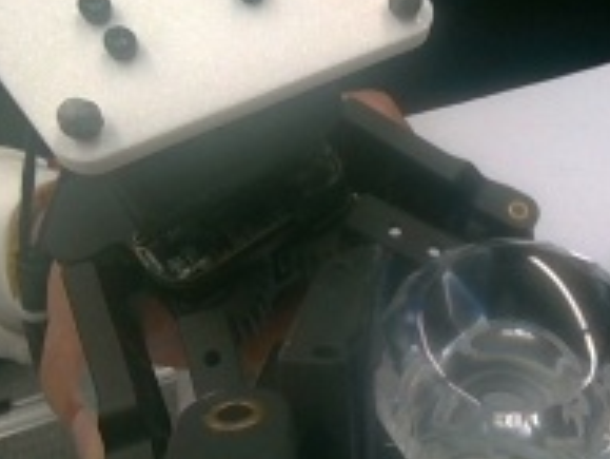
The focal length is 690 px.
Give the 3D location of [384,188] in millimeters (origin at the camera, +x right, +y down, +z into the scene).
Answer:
(19, -10, 164)

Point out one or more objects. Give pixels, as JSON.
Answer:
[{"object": "clear faceted knob", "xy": [510, 371]}]

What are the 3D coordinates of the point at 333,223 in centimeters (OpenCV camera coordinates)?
(0.7, -0.1, 15.7)

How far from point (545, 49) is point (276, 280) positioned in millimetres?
1185

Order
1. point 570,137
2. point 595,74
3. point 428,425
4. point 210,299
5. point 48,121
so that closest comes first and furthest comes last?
point 428,425
point 48,121
point 210,299
point 570,137
point 595,74

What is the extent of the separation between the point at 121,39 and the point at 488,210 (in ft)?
0.283

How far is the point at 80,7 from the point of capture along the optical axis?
0.108m

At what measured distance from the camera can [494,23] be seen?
1147 mm

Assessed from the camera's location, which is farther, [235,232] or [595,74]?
[595,74]

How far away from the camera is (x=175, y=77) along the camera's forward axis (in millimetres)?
107

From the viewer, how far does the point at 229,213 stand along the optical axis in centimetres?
15.2

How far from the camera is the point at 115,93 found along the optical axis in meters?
0.106

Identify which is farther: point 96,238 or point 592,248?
point 592,248

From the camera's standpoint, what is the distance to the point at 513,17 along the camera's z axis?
45.40 inches

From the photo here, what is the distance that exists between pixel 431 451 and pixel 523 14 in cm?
120.8

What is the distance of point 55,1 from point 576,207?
0.314 m

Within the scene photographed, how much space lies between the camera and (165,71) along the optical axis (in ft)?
0.351

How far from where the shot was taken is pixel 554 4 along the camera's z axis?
1171 millimetres
